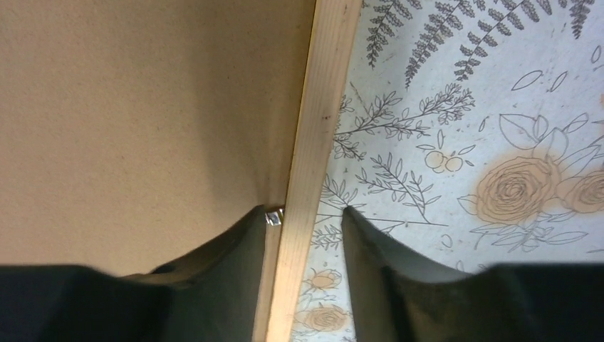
**Question:** Depth reading at point (416,213) (meters)? Tell me briefly.
**Answer:** Approximately 0.166 meters.

**Question:** Let me check the distance from point (416,213) to point (441,59). Give it in meters. Tell me briefly.
**Answer:** roughly 0.079 meters

**Question:** Depth to point (522,53), please. Give it in meters. Answer in a sentence.
**Answer:** The depth is 0.125 meters.

**Question:** Need the closer of point (294,285) and point (441,59) to the camera. Tell me briefly.
**Answer:** Point (441,59), I think.

